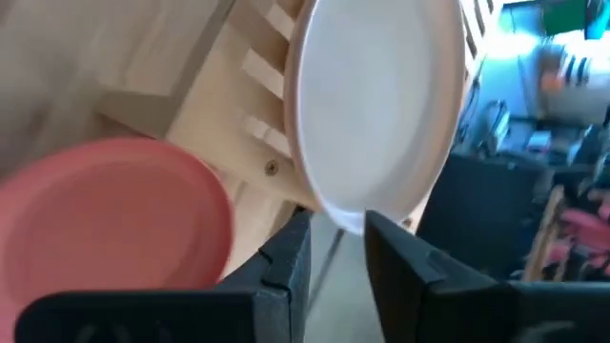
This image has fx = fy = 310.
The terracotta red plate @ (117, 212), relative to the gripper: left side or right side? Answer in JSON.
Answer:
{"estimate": "left"}
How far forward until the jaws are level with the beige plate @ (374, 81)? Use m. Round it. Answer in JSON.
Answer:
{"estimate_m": 0.12}
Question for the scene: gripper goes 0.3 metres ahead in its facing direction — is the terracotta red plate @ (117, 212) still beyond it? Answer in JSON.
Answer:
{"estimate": false}
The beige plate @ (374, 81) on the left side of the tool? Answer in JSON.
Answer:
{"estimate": false}
